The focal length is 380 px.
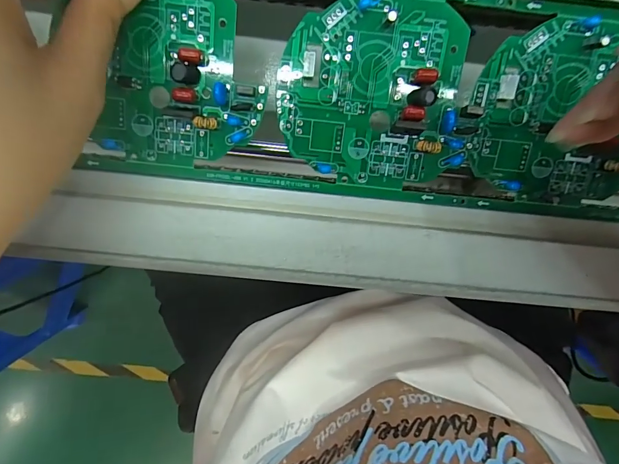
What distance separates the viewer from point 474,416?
21.6 centimetres

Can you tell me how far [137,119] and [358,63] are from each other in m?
0.11

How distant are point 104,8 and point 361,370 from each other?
0.784ft

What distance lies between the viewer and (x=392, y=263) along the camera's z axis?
19.6cm

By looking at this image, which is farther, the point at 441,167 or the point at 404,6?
the point at 441,167

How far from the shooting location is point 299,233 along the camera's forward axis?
191 millimetres

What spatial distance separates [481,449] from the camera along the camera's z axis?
0.20 m

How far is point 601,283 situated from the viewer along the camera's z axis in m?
0.20

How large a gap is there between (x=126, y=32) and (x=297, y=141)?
0.09m

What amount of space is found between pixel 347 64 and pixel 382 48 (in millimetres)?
17

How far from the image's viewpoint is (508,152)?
191 mm

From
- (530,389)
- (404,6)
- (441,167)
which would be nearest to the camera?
(404,6)

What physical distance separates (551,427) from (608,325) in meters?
0.08

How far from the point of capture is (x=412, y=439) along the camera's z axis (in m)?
0.20

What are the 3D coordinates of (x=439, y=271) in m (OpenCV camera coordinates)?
(0.066, 0.020, 0.196)

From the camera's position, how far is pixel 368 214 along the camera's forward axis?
0.636 ft

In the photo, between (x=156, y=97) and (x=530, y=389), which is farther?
(x=530, y=389)

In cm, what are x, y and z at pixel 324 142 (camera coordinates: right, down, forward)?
(0.7, -4.4, 18.7)

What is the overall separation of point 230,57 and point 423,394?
210 mm

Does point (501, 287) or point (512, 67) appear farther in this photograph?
point (501, 287)

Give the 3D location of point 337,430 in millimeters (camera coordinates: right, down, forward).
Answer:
(16, 114, 217)

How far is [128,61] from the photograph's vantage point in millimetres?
173

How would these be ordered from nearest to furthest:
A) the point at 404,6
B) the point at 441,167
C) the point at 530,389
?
the point at 404,6 → the point at 441,167 → the point at 530,389
